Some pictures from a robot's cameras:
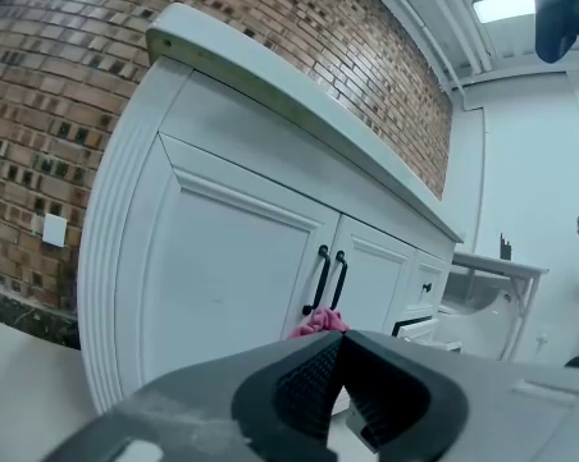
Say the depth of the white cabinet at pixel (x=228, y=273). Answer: Approximately 0.260 m
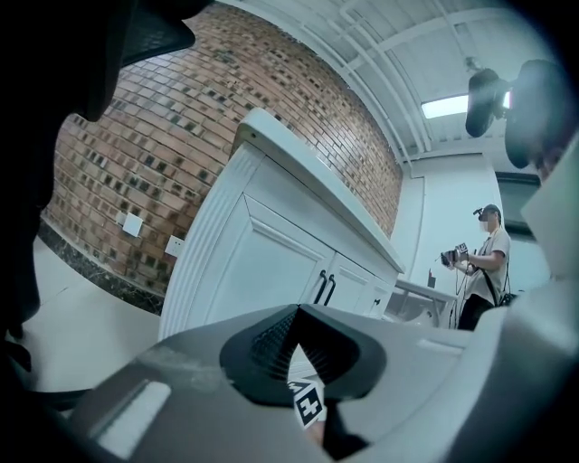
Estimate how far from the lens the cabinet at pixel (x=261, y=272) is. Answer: Approximately 0.275 m
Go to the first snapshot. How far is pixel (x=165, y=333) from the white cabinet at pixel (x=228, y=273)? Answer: Approximately 0.118 m
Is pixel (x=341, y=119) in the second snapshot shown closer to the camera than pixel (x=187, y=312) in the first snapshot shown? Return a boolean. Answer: False
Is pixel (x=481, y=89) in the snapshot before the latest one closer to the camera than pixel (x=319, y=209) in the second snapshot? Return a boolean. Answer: False
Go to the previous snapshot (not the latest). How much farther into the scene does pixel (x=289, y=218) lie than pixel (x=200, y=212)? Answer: Approximately 0.051 m
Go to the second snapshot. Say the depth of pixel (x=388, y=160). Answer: Approximately 1.441 m
